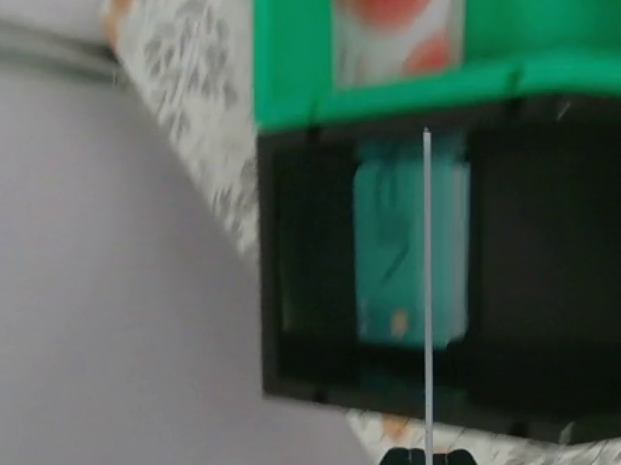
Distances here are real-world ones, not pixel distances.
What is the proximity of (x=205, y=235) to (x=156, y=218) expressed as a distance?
0.122 feet

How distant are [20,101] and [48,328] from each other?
19.4 cm

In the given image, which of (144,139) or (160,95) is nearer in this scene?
(160,95)

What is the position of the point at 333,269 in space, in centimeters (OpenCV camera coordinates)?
(1.2, 1.8, 30.7)

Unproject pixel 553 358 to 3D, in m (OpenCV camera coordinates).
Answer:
(0.109, 0.057, 0.260)

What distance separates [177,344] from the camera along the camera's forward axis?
1.265 ft

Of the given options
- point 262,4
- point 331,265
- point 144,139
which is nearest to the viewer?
point 262,4

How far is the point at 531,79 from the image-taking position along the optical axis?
0.196 metres

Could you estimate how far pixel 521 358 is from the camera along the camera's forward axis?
0.882ft

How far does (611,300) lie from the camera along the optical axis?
9.73 inches

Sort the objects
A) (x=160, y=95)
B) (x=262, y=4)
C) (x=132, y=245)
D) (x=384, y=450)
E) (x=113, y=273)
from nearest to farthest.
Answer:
(x=262, y=4)
(x=384, y=450)
(x=113, y=273)
(x=132, y=245)
(x=160, y=95)

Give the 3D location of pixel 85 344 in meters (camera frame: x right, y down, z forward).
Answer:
(-0.118, 0.061, 0.351)

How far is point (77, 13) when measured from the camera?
1.658 ft

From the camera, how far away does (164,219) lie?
0.461 metres

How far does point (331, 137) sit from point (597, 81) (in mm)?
106

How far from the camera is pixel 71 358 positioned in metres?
0.340

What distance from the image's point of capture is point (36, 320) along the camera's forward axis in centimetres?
34.6

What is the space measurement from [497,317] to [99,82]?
38.7cm

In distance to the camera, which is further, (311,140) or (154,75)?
(154,75)

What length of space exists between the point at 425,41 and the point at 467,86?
0.067 meters

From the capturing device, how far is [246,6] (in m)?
0.401
